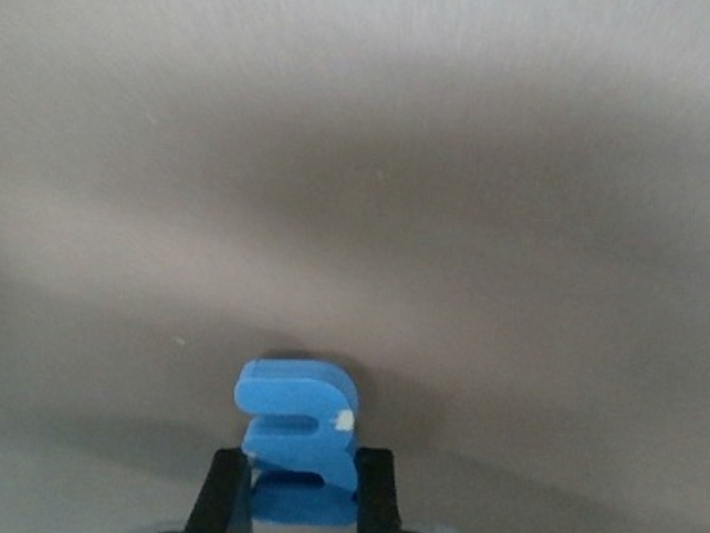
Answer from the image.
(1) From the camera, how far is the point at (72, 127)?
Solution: 15 cm.
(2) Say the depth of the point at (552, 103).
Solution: 14 cm.
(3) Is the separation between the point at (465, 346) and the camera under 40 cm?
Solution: Yep.
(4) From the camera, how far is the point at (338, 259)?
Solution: 15 cm.
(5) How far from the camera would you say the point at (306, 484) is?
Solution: 16 cm.
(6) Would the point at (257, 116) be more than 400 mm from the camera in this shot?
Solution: Nope.
